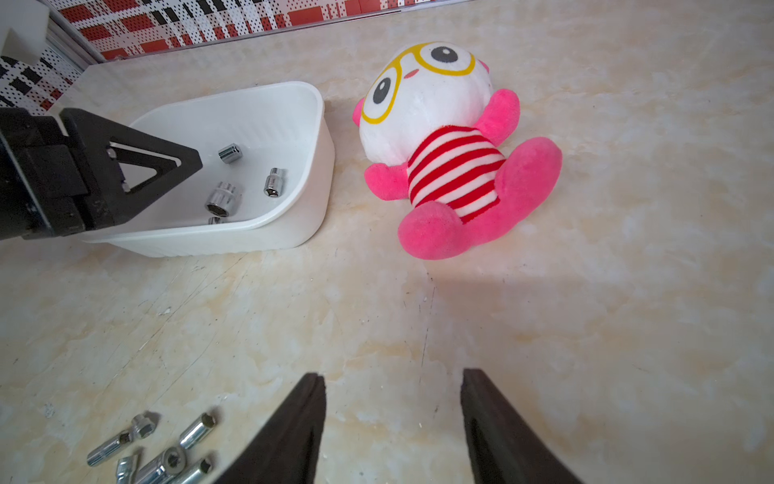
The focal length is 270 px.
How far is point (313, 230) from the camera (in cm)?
26.2
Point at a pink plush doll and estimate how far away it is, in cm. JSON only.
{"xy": [433, 122], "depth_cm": 20.4}
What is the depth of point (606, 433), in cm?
16.8
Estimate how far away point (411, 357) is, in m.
0.21
